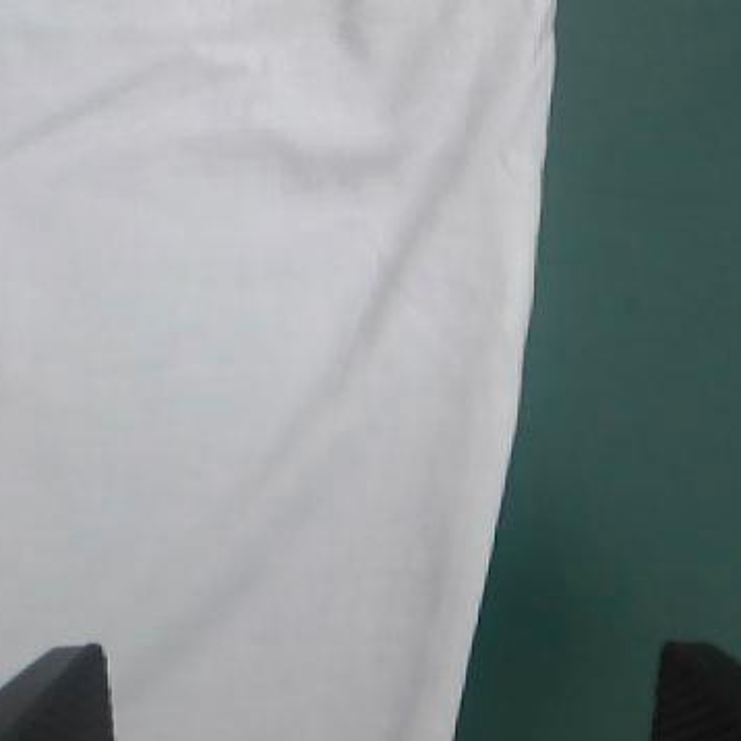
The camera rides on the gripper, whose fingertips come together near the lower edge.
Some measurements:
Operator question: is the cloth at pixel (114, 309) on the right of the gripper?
No
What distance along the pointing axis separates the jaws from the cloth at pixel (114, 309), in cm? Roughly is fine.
Estimated 14 cm.
